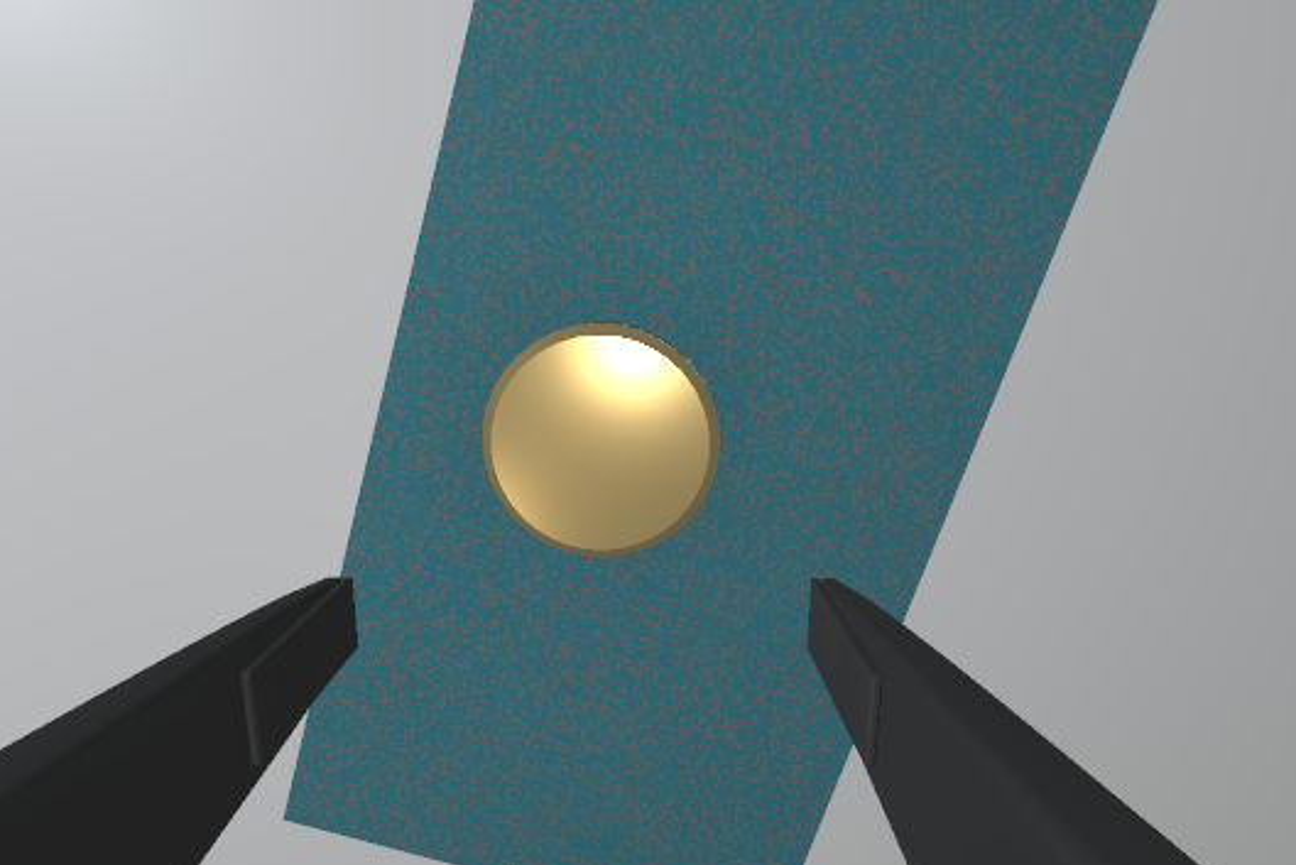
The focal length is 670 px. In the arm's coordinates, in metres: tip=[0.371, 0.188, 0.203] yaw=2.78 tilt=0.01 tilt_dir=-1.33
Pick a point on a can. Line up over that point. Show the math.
Can: at (601, 439)
Where the gripper would land: (611, 469)
Gap right in the picture ≈ -0.003 m
Gap up in the picture ≈ 0.011 m
Picture right, in the arm's axes = (cos(yaw), sin(yaw)) = (cos(2.78), sin(2.78)) = (-0.935, 0.354)
Picture up, in the arm's axes = (-sin(yaw), cos(yaw)) = (-0.354, -0.935)
Move = gap right × picture right + gap up × picture up = -0.003 × (-0.935, 0.354) + 0.011 × (-0.354, -0.935) = (-0.001, -0.011) m
Goal = tip + move = (0.371, 0.188) + (-0.001, -0.011) = (0.370, 0.177) m
Distance to move = √((-0.001)² + (-0.011)²) = 0.011 m
Lined up to begin with (within 0.02 m)? 0.011 < 0.02, so yes
